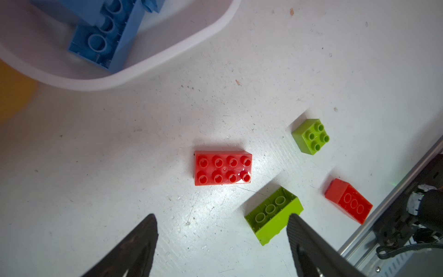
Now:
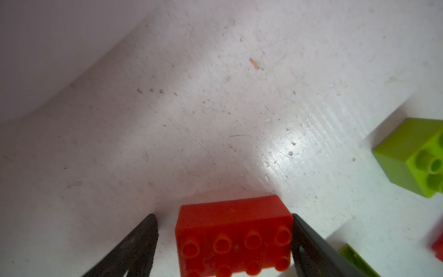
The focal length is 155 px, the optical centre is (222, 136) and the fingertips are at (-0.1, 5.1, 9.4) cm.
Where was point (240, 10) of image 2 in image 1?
[232, 58]
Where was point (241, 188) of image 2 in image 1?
[226, 145]
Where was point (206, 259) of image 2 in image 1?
[210, 171]
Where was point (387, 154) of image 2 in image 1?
[296, 133]
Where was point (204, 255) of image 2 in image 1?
[210, 167]
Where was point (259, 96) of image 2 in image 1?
[239, 98]
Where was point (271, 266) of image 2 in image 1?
[241, 179]
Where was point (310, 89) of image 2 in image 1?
[262, 98]
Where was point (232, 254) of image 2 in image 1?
[223, 169]
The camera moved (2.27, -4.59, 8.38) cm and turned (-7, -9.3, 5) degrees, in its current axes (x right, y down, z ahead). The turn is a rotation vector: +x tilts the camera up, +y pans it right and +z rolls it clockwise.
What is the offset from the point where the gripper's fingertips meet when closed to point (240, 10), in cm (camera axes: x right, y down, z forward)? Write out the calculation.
In image 1: (232, 58)
Lens distortion: small, but non-square pixels can throw off triangulation
Estimated depth: about 8.0 cm
Right of the camera: about 0.9 cm
Down from the camera: about -6.0 cm
Offset = (right, down, depth) - fingertips = (0.9, -6.0, 8.0) - (-0.1, 5.1, 9.4) = (1.0, -11.1, -1.4) cm
Is that point where the fingertips would close? no
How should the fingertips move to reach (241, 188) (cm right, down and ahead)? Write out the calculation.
In image 1: (226, 145)
Lens distortion: small
Corrected for the turn = (226, 145) rotated by (7, 9.3, -5) degrees = (251, 125)
Shift in y = 125 - 188 = -63 px
Pixels from centre = 125 - 136 = -11 px
Depth = (focal length * move down - pixels from centre * move ahead) / shift = (155 * (-4.59) - (-11) * 8.38) / (-63) = (-711.45 - (-92.18)) / (-63) = -619.27 / (-63) = 9.8 cm
Right of the camera: about 1.2 cm
Down from the camera: about 3.1 cm
Offset = (right, down, depth) - fingertips = (1.2, 3.1, 9.8) - (-0.1, 5.1, 9.4) = (1.3, -2.0, 0.4) cm
Is that point where the fingertips would close? maybe
